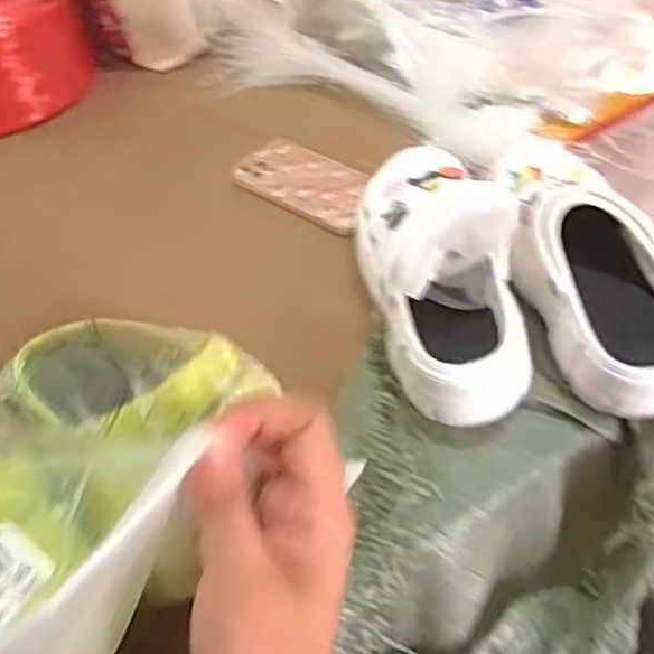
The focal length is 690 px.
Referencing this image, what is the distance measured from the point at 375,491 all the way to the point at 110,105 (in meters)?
0.575

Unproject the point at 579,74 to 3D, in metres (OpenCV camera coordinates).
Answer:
(0.287, -0.286, 0.733)

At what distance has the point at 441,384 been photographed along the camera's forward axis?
47.8cm

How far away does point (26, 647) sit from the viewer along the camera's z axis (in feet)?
0.731

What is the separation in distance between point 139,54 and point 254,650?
794mm

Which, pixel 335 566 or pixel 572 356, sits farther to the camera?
pixel 572 356

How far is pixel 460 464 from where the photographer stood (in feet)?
1.664

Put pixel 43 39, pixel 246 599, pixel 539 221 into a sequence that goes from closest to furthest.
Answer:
pixel 246 599 → pixel 539 221 → pixel 43 39

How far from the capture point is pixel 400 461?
0.499 metres

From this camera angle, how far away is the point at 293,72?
79.9cm

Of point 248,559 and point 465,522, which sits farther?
point 465,522

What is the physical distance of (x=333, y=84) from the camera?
0.787 m

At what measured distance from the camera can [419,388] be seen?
491mm

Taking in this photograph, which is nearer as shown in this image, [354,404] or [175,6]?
[354,404]

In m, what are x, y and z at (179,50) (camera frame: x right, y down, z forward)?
(-0.192, -0.359, 0.854)

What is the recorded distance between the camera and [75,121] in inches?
31.94

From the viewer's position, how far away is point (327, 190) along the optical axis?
0.673 metres

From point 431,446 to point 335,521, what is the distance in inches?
10.51

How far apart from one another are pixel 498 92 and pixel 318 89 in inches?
8.39

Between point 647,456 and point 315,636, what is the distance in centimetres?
34.1

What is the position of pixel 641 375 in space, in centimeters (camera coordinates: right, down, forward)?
(21.5, 3.1, 47.3)

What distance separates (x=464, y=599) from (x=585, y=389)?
17.3 cm

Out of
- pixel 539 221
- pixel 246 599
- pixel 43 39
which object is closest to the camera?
pixel 246 599
